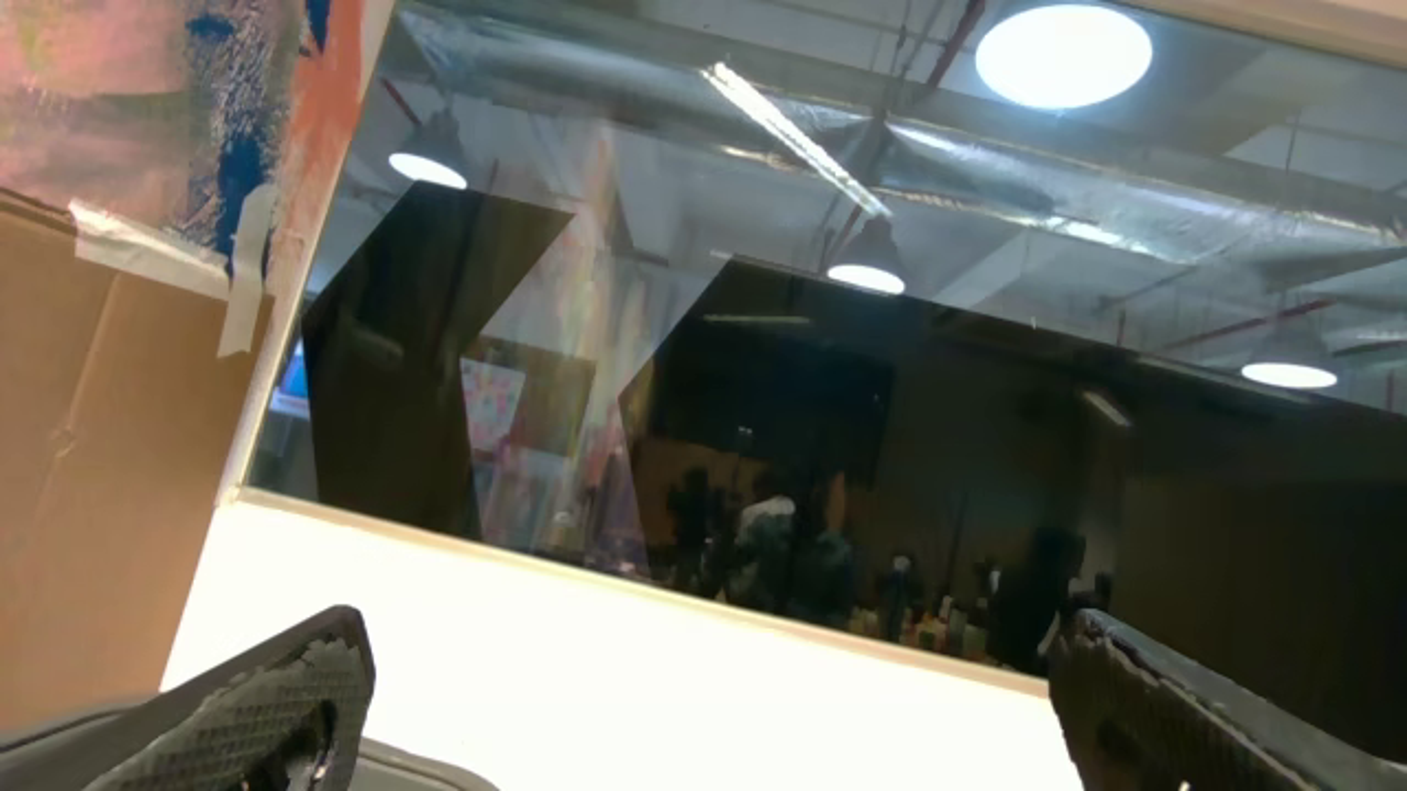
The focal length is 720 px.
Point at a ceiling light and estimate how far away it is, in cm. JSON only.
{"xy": [1067, 53], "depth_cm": 92.6}
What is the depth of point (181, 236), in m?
0.678
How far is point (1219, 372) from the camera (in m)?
0.916
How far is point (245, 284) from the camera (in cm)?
78.2
